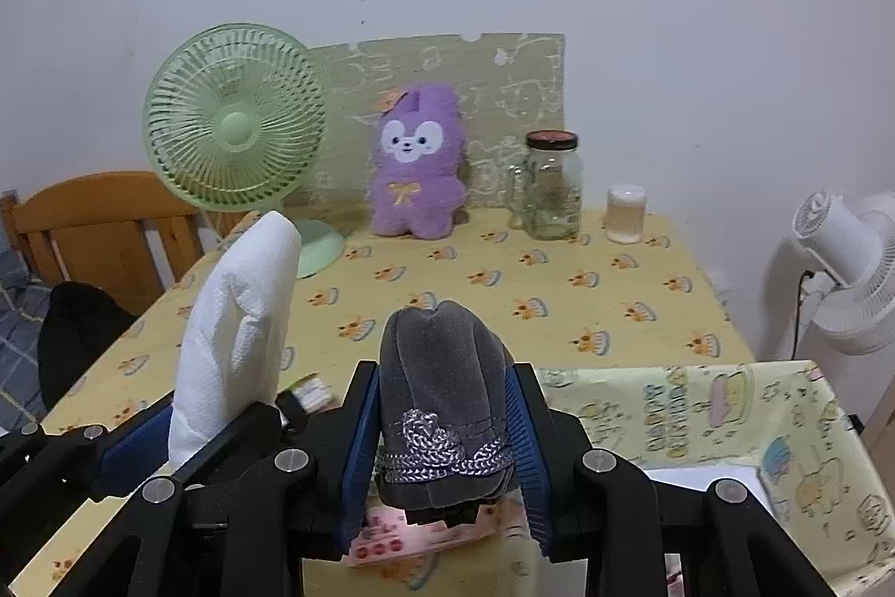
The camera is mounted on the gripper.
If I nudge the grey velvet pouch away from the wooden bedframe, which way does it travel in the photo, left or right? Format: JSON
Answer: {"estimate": "right"}
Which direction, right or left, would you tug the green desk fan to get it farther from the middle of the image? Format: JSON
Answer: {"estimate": "left"}
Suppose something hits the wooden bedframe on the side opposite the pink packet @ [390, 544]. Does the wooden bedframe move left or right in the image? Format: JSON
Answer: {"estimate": "right"}
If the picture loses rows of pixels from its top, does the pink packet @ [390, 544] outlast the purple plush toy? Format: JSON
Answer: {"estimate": "yes"}
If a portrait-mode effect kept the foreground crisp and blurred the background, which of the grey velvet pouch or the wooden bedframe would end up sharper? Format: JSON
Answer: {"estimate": "the grey velvet pouch"}
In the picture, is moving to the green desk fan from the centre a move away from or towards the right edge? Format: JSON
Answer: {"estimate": "away from"}
